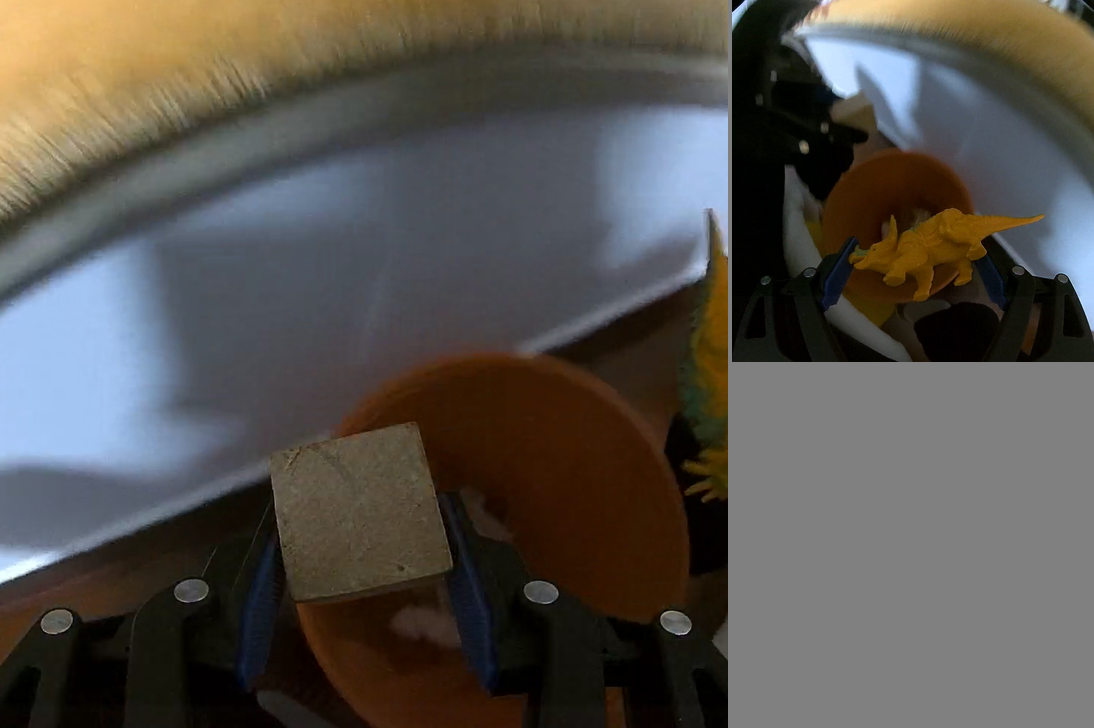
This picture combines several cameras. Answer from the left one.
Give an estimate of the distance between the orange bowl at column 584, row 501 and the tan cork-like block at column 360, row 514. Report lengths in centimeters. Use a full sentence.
A straight line from the orange bowl at column 584, row 501 to the tan cork-like block at column 360, row 514 would be 30.2 cm long.

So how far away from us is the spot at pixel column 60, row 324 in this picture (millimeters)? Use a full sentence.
The camera sees the spot at pixel column 60, row 324 at a depth of 201 mm.

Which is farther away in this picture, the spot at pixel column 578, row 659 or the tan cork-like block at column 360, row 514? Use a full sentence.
Out of the spot at pixel column 578, row 659 and the tan cork-like block at column 360, row 514, the one further from the camera is the tan cork-like block at column 360, row 514.

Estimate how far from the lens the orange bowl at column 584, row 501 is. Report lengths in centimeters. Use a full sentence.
Relative to the camera, the orange bowl at column 584, row 501 sits at a depth of 33.4 cm.

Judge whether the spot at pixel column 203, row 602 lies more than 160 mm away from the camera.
No

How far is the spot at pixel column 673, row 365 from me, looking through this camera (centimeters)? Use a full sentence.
The spot at pixel column 673, row 365 lies at roughly 56.9 cm from the camera.

